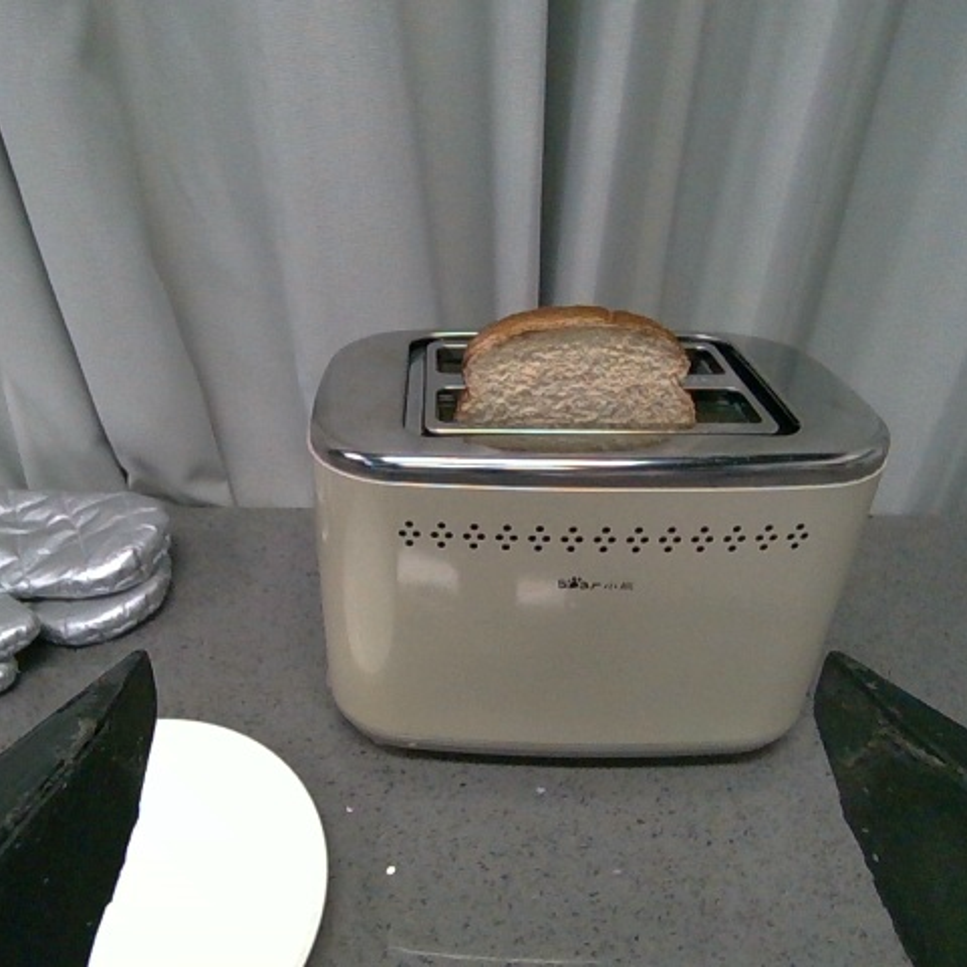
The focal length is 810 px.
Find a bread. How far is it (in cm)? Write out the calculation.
Position in the image: (557, 367)
Endpoints: (465, 366), (688, 369)
Size in the image = √((688 − 465)² + (369 − 366)²) = 223 px
Real size ≈ 9.2 cm
Distance from the camera = focal length × real size ÷ size in the image = 810 × 9.2 ÷ 223 = 33.4 cm
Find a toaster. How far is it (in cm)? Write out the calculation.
Position in the image: (544, 593)
Endpoints: (318, 542), (854, 546)
Size in the image = √((854 − 318)² + (546 − 542)²) = 536 px
Real size ≈ 23.6 cm
Distance from the camera = focal length × real size ÷ size in the image = 810 × 23.6 ÷ 536 = 35.7 cm
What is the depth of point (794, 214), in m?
0.516
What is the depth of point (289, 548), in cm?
58.0
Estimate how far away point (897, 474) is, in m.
0.593
